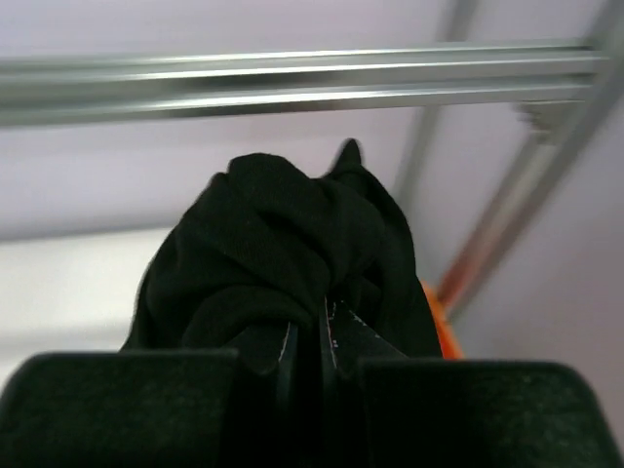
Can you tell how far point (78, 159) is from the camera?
Depth: 66.0 cm.
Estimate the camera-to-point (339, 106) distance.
Estimated at 25.3 cm.
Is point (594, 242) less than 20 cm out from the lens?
No
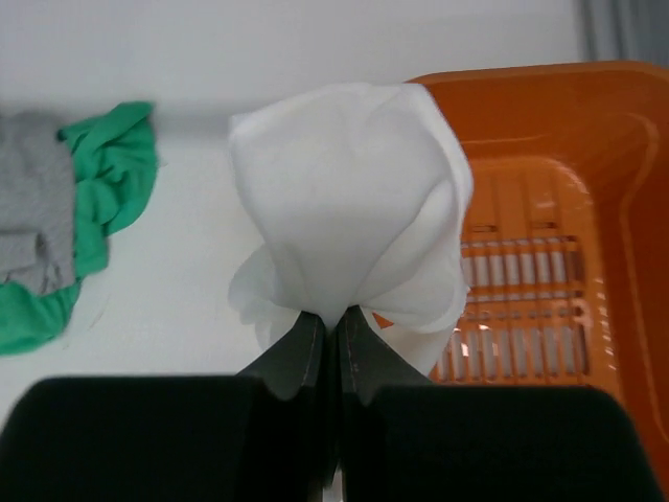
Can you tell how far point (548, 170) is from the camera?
Depth: 44.1 cm.
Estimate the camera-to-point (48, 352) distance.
Estimated at 45.3 cm.
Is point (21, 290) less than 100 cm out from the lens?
Yes
